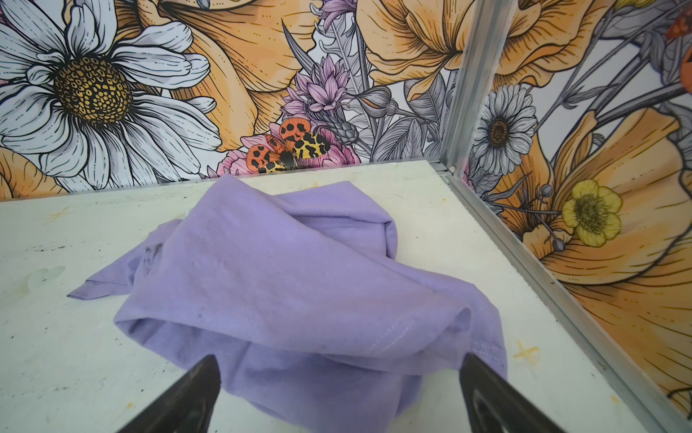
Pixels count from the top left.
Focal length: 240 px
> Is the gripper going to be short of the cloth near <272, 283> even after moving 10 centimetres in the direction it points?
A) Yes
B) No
B)
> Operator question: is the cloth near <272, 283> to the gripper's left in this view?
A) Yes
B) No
A)
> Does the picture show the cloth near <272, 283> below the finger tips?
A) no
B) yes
A)
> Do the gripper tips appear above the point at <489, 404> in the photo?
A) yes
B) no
A)
